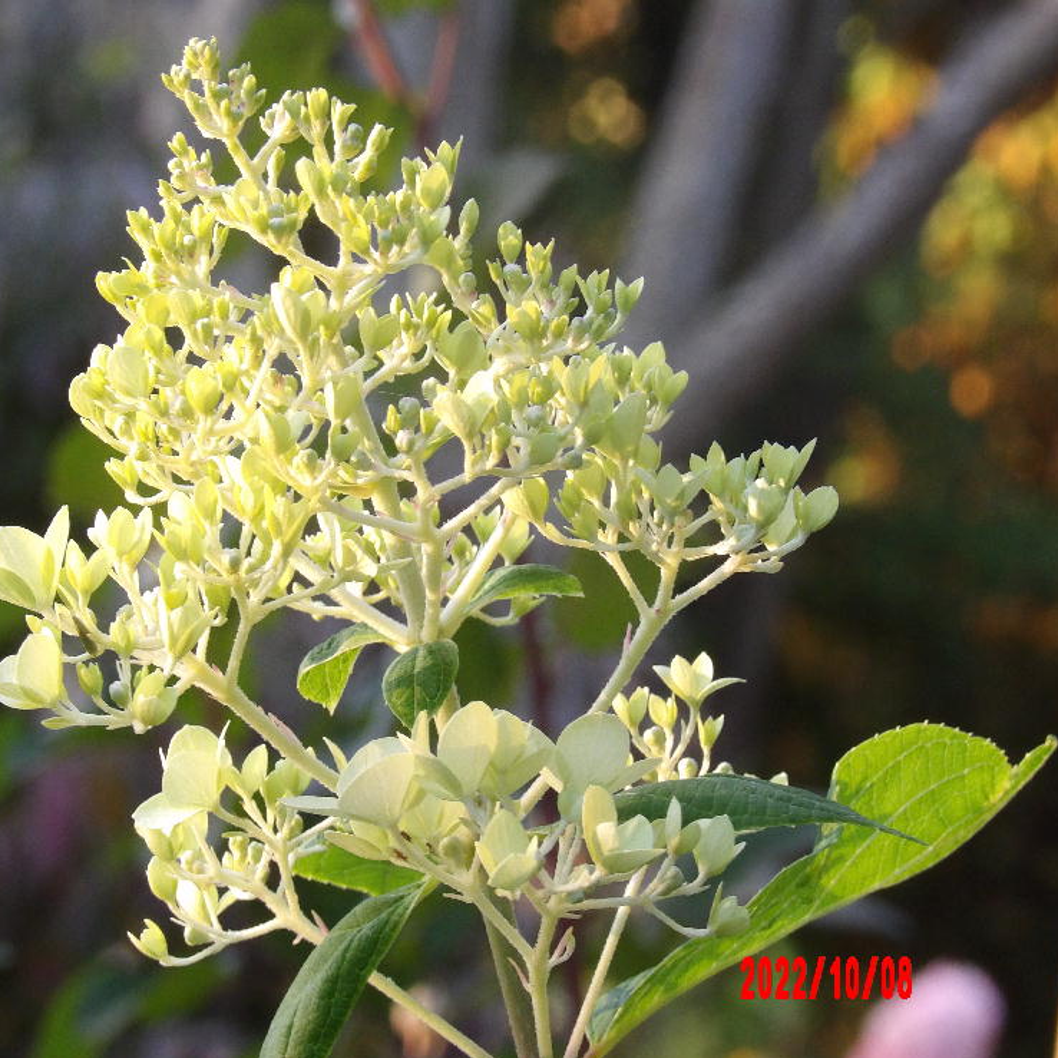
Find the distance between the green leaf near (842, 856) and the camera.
15.4 in.

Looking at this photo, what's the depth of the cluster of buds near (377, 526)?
13.8 in.

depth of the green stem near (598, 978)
14.3 in.

